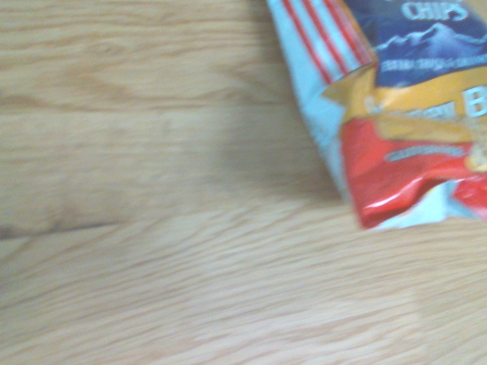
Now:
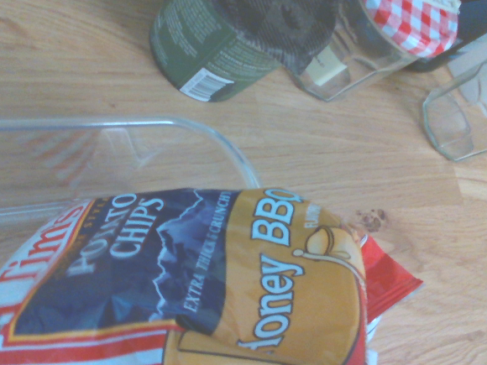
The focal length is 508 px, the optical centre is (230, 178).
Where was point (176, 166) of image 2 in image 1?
out of view
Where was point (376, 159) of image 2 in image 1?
out of view
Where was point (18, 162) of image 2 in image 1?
out of view
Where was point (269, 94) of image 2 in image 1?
out of view
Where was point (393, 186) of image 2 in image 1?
out of view
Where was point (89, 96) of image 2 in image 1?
out of view
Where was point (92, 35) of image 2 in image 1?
out of view
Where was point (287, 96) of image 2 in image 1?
out of view
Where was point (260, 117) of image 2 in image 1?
out of view
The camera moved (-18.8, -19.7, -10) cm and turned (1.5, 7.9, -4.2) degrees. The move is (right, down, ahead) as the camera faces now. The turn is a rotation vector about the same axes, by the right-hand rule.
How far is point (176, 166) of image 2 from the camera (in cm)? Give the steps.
Match in image 1: out of view, so can't triangulate
Estimated depth ≈ 30.9 cm
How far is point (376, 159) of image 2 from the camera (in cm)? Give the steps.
Match in image 1: out of view, so can't triangulate
Estimated depth ≈ 41.1 cm
